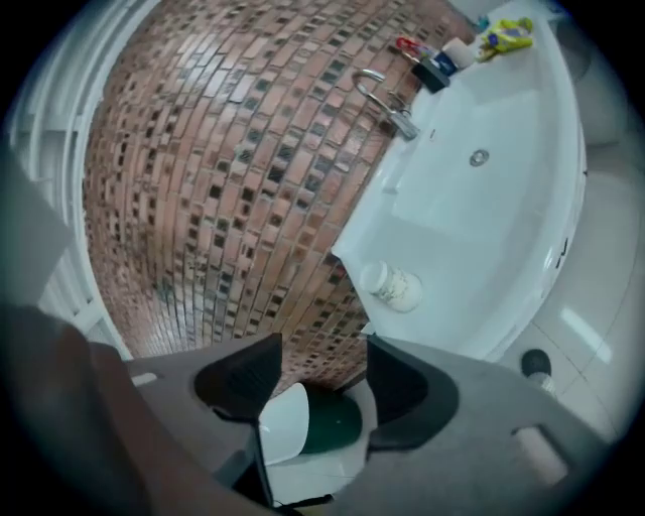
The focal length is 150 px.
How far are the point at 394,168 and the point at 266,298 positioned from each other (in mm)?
716

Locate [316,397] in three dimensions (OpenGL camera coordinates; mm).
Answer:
(-42, -965, -842)

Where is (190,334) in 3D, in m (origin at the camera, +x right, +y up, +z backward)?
(-0.836, -0.478, -0.727)

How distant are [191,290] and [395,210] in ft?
2.989

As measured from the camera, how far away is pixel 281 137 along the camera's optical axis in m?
0.403

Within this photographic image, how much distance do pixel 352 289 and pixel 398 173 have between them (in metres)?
0.494

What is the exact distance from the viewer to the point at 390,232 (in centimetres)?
37.2

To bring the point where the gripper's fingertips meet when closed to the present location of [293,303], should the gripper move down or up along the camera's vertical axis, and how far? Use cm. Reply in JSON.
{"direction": "down", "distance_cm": 15.5}

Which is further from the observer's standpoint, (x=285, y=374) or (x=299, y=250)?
(x=285, y=374)

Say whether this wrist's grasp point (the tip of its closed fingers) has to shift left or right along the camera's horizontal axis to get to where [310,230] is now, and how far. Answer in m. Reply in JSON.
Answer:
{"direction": "left", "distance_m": 0.037}

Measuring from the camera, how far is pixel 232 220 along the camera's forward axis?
49.5cm

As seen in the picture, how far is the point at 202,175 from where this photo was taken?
41.4 centimetres

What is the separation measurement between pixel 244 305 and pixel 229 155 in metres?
0.625

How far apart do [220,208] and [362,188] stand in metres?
0.509

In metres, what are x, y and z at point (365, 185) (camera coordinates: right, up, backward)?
(0.148, 0.254, -0.493)

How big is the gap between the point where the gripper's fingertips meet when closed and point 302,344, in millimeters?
840

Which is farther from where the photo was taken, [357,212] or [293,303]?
[293,303]

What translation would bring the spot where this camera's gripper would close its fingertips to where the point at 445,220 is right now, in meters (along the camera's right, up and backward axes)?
(0.240, 0.126, -0.132)

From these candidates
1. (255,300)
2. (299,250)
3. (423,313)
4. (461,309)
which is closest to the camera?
(461,309)

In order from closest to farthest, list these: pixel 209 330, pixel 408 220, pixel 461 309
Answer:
pixel 461 309 → pixel 408 220 → pixel 209 330

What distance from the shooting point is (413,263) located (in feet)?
0.885

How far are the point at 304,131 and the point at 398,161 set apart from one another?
1.037ft

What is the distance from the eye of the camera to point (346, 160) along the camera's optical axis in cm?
45.3

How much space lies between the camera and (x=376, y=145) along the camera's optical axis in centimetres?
43.7

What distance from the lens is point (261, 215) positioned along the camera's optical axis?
0.501 meters

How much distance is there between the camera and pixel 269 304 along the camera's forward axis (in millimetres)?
670

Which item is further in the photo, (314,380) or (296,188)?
(314,380)
